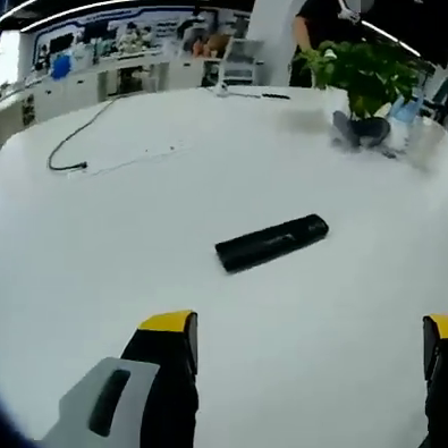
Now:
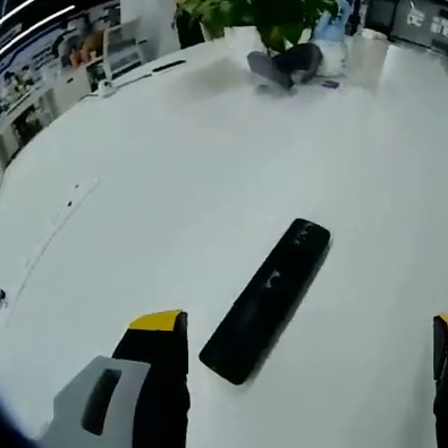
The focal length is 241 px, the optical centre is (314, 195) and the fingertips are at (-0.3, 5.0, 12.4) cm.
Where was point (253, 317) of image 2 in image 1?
[253, 253]
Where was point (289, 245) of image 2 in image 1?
[301, 225]
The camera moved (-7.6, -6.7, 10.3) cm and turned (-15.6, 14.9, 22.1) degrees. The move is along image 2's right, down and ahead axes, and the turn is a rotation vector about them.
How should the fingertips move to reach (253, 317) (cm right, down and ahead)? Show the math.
Same point in image 1: (253, 253)
Lens distortion: too large to triangulate
Depth by eye ≈ 15.8 cm
Right of the camera ≈ -4.5 cm
Down from the camera ≈ 9.0 cm
Offset = (right, down, depth) − fingertips = (-4.5, 9.0, 15.8) − (-0.3, 5.0, 12.4) = (-4.2, 4.0, 3.4) cm
Would the fingertips close on that exact spot? no
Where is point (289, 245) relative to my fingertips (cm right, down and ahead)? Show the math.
Same point in image 1: (301, 225)
Lens distortion: small
Without the rotation = (301, 225) rotated by (15.6, -14.9, -22.1) degrees = (237, 175)
Parallax in y = 175 − 245 = -70 px
Pixels from centre = 175 − 195 = -20 px
Depth = (focal length × move down − pixels from centre × move ahead) ÷ parallax = (241 × (-6.7) − (-20) × 10.3) ÷ (-70) = (-1614.7 − (-206)) ÷ (-70) = -1408.7 ÷ (-70) = 20.1 cm
Right of the camera = (x − centre x) × depth ÷ focal length = (289 − 314) × 20.1 ÷ 241 = -2.1 cm
Down from the camera = (y − centre y) × depth ÷ focal length = (245 − 195) × 20.1 ÷ 241 = 4.2 cm
Offset = (right, down, depth) − fingertips = (-2.1, 4.2, 20.1) − (-0.3, 5.0, 12.4) = (-1.8, -0.8, 7.7) cm
Would the fingertips close on that exact spot? no
